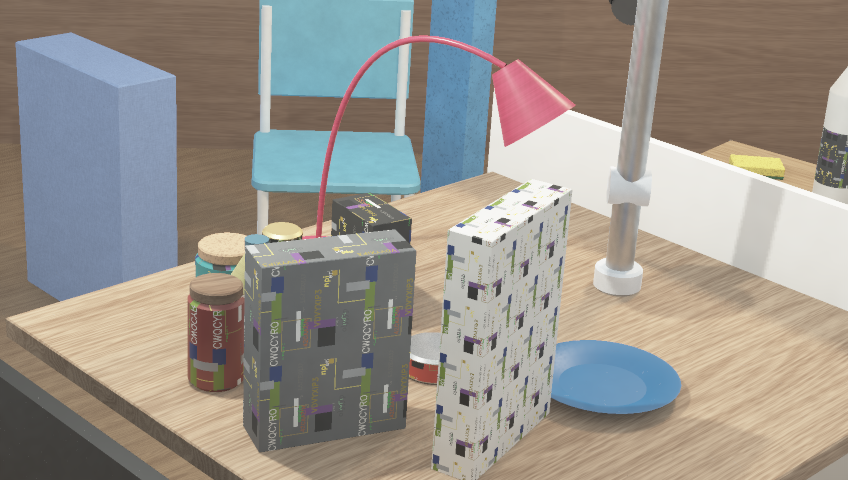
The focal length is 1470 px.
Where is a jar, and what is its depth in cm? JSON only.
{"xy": [215, 332], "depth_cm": 175.5}
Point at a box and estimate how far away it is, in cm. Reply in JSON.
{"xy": [327, 338], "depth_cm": 164.8}
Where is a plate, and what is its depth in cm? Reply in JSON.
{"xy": [612, 377], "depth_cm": 188.0}
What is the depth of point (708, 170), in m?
2.235
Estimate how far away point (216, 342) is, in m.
1.760
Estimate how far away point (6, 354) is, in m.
3.811
